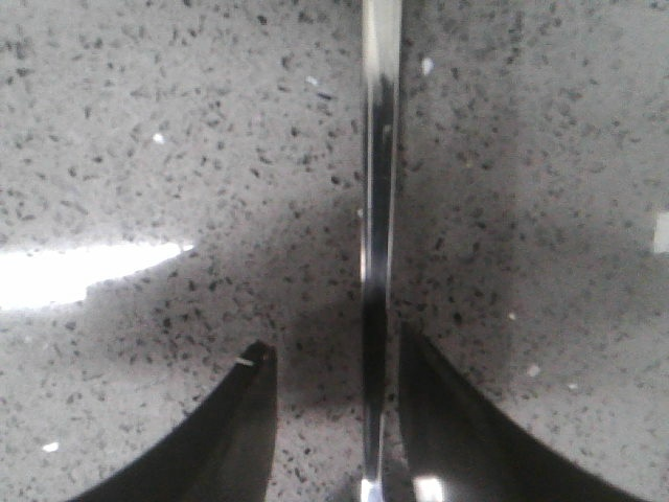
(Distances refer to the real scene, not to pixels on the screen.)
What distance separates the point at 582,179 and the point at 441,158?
0.119ft

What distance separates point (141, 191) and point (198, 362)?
0.044 meters

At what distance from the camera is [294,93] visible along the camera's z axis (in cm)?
11.7

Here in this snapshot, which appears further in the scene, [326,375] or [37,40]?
[326,375]

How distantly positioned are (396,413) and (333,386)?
0.061 ft

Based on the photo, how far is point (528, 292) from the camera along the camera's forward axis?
133 mm

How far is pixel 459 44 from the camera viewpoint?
0.118 m

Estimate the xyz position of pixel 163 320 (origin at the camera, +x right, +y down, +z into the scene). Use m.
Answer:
(-0.040, 0.020, 0.124)

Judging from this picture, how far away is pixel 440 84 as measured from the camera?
120 mm

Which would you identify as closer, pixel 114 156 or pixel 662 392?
pixel 114 156

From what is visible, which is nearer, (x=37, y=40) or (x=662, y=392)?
(x=37, y=40)

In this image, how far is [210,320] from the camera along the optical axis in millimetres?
125

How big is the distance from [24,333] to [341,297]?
0.245ft

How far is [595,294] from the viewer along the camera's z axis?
13.5 centimetres

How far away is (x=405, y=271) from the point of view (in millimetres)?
128

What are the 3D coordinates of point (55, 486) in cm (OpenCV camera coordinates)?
(-6.9, 6.2, 13.0)

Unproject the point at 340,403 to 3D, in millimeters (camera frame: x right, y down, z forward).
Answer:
(2, 43, 134)

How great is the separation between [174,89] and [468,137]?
0.069 meters

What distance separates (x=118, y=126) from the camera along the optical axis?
0.374 feet

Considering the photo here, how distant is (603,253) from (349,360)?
71 mm

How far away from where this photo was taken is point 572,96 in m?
0.124
